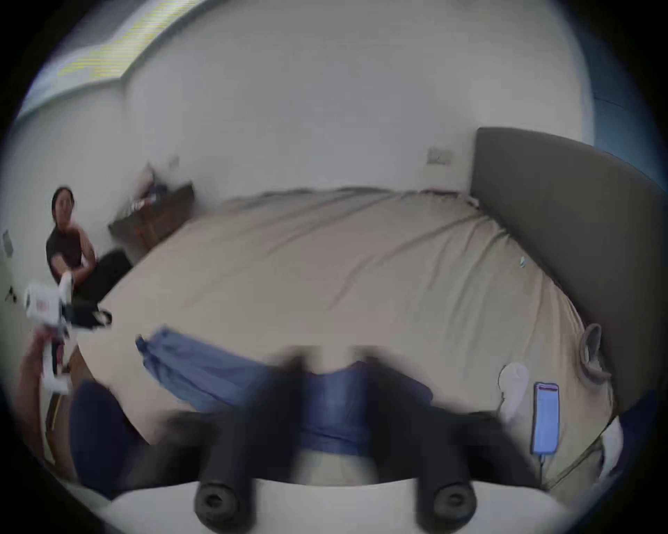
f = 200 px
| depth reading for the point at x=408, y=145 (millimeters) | 1063 |
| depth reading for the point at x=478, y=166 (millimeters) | 940 |
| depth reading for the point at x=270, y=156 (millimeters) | 1226 |
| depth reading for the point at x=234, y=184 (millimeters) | 1386 |
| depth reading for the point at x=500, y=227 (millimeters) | 762 |
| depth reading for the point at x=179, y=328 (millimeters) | 443 |
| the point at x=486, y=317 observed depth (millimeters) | 394 |
